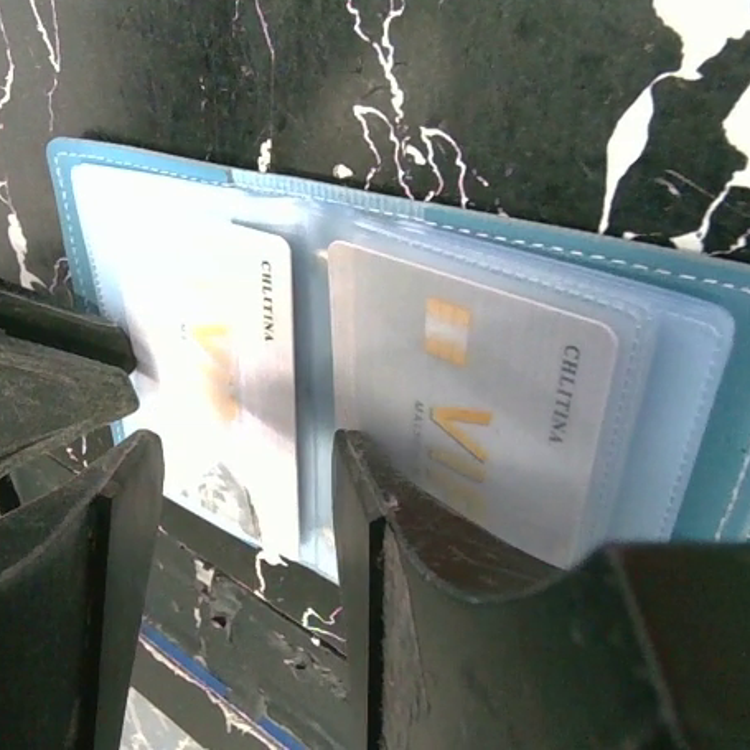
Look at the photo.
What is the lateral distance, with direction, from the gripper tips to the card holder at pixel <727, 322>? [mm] 70 mm to the right
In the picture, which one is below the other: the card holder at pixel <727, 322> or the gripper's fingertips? the gripper's fingertips
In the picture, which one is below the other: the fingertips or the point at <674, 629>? the point at <674, 629>
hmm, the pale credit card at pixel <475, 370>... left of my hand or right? right
